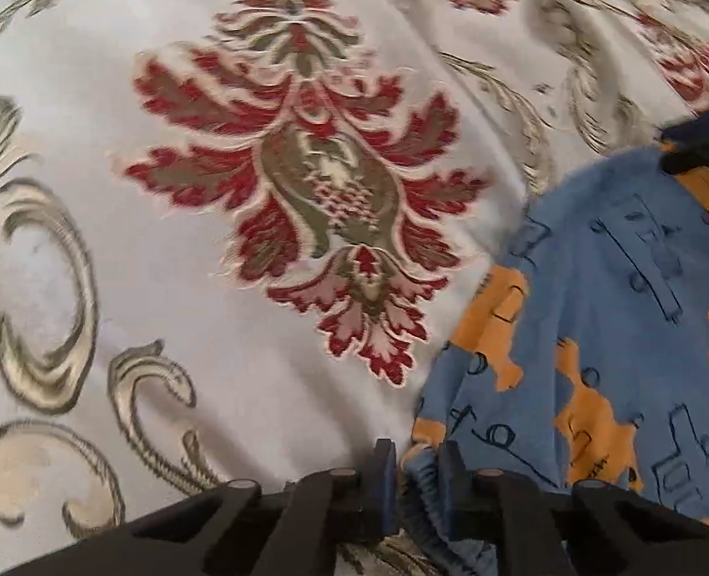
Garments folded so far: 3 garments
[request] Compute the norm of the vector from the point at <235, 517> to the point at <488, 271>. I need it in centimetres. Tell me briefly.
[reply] Between the point at <235, 517> and the point at <488, 271>, the distance is 16.0 centimeters.
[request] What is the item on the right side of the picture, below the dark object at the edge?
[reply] It is a piece of blue and orange fabric printed with dark line drawings, apparently a garment.
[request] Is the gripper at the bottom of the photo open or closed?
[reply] The gripper appears to be closed or nearly closed.
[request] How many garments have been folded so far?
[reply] 3 garments
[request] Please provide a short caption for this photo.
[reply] Robot gripper at a blue and orange garment
